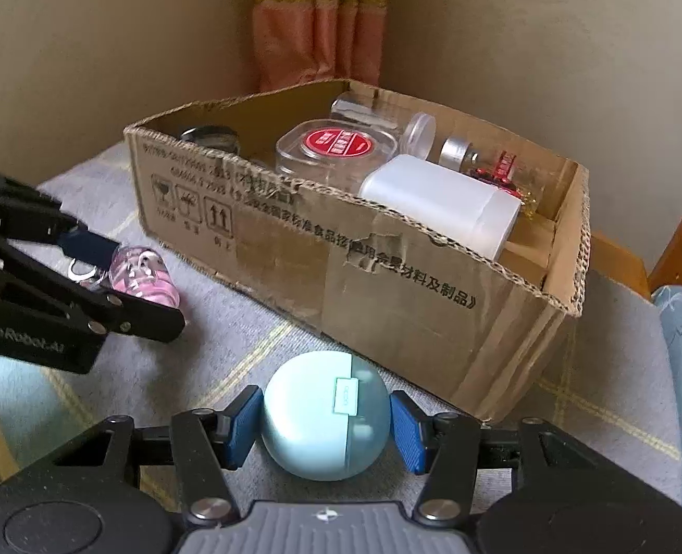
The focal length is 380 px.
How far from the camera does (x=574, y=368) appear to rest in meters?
0.200

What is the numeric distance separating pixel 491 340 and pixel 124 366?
164 mm

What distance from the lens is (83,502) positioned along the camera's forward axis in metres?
0.046

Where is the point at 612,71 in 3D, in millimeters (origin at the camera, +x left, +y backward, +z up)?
(-556, -567, 432)

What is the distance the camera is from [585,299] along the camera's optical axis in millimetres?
255

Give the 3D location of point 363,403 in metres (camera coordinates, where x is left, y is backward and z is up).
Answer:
(-0.008, -0.125, -0.042)

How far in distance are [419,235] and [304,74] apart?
0.631m

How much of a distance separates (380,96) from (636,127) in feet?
2.092

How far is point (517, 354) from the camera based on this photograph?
132 mm

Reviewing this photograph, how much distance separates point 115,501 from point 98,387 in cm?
12.9

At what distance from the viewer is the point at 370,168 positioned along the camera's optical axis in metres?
0.232

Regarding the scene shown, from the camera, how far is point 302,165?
0.761 feet

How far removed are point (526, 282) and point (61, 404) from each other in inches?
8.03

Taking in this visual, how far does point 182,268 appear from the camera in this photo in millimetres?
223

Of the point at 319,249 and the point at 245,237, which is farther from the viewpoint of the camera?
the point at 245,237

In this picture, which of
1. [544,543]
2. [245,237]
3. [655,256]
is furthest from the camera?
[655,256]

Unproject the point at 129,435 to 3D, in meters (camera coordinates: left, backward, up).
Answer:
(0.049, -0.076, -0.036)

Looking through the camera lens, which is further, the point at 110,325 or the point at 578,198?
the point at 578,198

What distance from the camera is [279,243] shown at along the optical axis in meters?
0.174

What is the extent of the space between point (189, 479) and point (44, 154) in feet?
2.001

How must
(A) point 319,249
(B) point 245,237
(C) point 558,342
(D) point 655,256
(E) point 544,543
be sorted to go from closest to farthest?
(E) point 544,543 → (C) point 558,342 → (A) point 319,249 → (B) point 245,237 → (D) point 655,256

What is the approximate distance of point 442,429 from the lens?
9.5cm

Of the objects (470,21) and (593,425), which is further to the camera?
(470,21)
